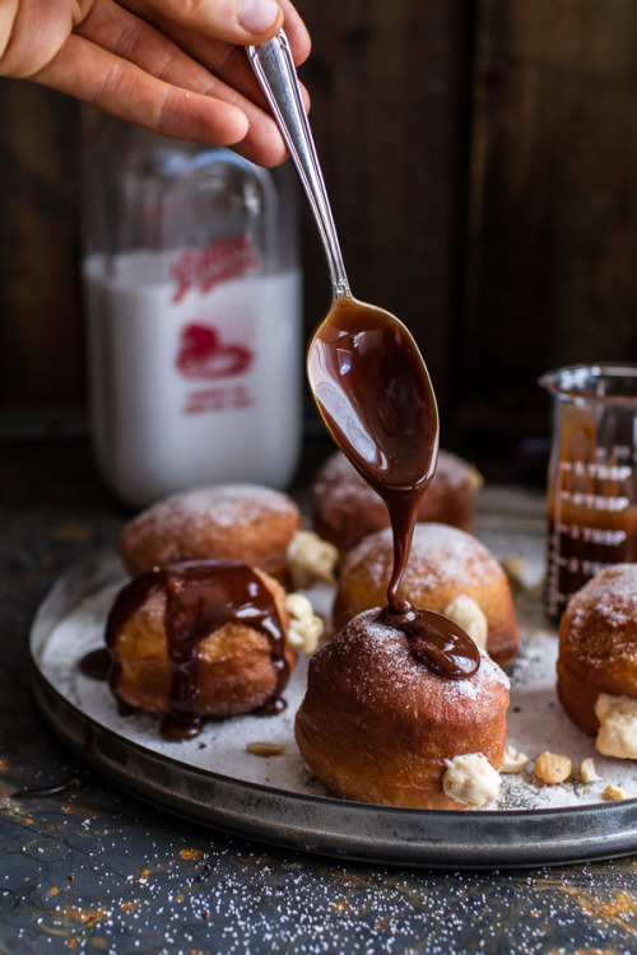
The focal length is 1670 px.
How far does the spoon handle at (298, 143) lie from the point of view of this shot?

57.1 centimeters

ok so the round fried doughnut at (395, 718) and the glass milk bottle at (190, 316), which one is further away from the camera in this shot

The glass milk bottle

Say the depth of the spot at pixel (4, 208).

92.0 centimeters

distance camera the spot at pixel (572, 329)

93.1 centimeters

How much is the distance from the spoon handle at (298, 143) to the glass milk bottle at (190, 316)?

22.6 centimeters

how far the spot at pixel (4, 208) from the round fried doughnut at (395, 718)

49.9 centimeters

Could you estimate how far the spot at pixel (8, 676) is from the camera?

63.0 centimeters

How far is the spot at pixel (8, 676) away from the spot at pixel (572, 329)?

42.7 centimeters

